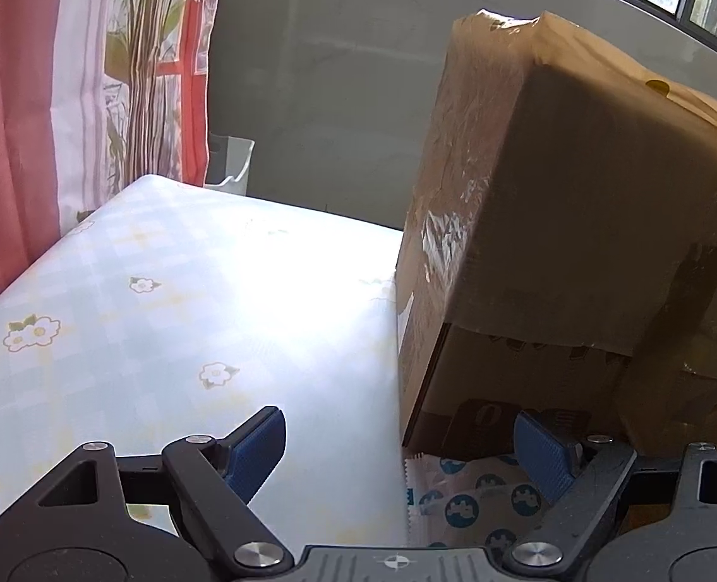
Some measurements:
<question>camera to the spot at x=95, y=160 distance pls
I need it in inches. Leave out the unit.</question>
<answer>18.3</answer>
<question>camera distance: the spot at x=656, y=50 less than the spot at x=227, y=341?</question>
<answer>Nope</answer>
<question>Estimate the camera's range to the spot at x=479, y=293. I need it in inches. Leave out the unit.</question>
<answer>7.7</answer>
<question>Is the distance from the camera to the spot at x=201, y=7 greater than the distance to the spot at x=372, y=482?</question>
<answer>Yep</answer>
